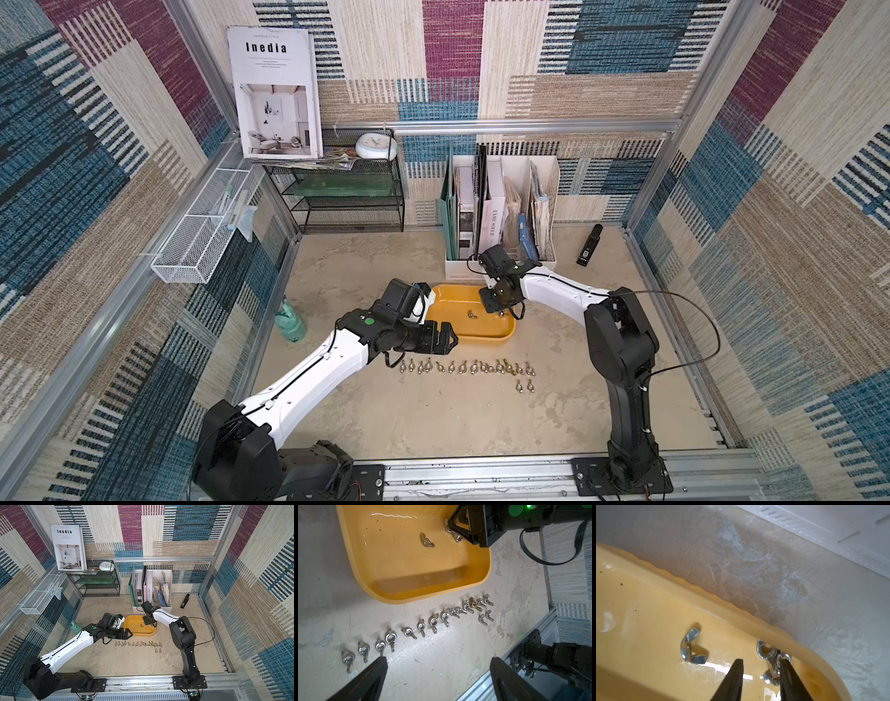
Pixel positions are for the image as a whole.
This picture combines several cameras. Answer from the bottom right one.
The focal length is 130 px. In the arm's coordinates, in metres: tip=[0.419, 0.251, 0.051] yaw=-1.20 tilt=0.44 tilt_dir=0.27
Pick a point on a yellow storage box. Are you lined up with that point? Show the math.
Yellow storage box: at (631, 608)
Spot straight below the gripper: (761, 651)
Offset right in the picture ≈ -0.124 m
Offset up in the picture ≈ 0.036 m
Picture right, in the arm's axes = (cos(yaw), sin(yaw)) = (cos(-1.20), sin(-1.20)) = (0.362, -0.932)
Picture up, in the arm's axes = (-sin(yaw), cos(yaw)) = (0.932, 0.362)
Move = offset right × picture right + offset up × picture up = -0.124 × (0.362, -0.932) + 0.036 × (0.932, 0.362) = (-0.011, 0.129) m
Target = tip + move = (0.419, 0.251) + (-0.011, 0.129) = (0.408, 0.380) m
Distance to move = √((-0.011)² + 0.129²) = 0.129 m
Lined up (within 0.02 m)? 0.129 ≥ 0.02, so no
